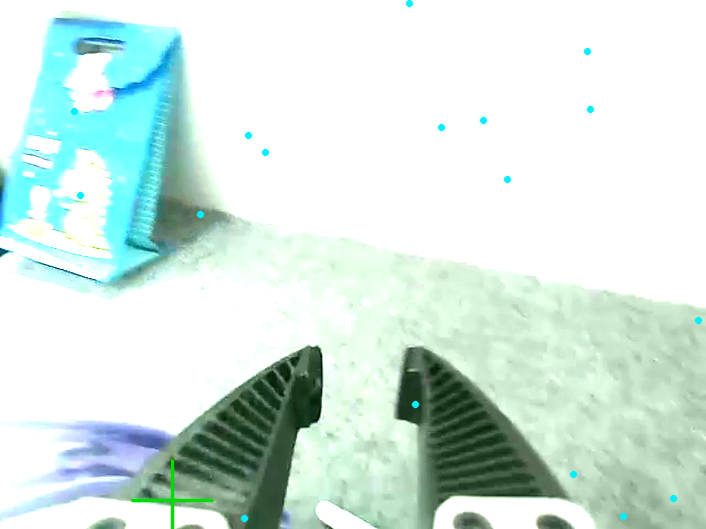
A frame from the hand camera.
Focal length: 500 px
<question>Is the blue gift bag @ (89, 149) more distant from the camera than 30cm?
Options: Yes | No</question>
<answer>Yes</answer>
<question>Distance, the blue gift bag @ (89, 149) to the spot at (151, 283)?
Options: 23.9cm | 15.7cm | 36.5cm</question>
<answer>15.7cm</answer>
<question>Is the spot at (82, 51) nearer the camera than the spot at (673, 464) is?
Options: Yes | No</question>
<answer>No</answer>
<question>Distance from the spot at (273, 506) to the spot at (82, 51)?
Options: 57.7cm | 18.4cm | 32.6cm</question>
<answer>57.7cm</answer>
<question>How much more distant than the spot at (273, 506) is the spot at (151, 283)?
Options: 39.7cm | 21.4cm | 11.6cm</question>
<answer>39.7cm</answer>
